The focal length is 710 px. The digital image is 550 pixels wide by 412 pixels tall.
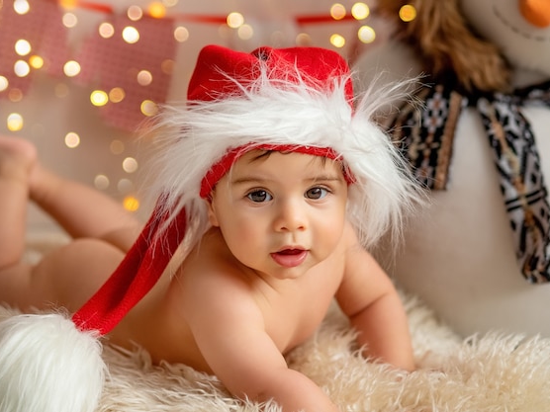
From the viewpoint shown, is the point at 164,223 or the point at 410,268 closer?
the point at 164,223

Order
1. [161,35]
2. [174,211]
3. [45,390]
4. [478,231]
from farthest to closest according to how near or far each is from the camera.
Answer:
1. [161,35]
2. [478,231]
3. [174,211]
4. [45,390]

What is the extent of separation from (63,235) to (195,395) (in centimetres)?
77

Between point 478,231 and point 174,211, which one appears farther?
point 478,231

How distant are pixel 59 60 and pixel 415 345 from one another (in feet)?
3.05

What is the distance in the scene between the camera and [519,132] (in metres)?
1.01

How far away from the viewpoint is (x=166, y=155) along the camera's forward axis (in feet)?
2.71

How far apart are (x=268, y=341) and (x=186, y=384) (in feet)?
0.39

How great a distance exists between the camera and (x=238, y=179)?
2.53ft

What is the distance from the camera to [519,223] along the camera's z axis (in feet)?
3.21

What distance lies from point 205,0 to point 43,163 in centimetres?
49

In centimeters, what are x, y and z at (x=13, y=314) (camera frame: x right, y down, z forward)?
(-35, 15, 95)

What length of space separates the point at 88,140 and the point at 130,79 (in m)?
0.17

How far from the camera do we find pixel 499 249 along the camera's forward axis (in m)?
1.01

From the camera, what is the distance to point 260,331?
2.64 ft

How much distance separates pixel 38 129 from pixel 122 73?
0.74ft

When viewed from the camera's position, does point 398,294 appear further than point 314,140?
Yes

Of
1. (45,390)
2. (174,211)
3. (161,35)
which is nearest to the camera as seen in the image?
(45,390)

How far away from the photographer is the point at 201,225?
89 cm

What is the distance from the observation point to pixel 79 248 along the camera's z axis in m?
1.05

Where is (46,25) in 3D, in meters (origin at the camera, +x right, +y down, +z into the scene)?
(-0.46, -0.37, 1.44)

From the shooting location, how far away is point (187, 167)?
79 centimetres

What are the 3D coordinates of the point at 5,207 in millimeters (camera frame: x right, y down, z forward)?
(-425, 3, 1121)
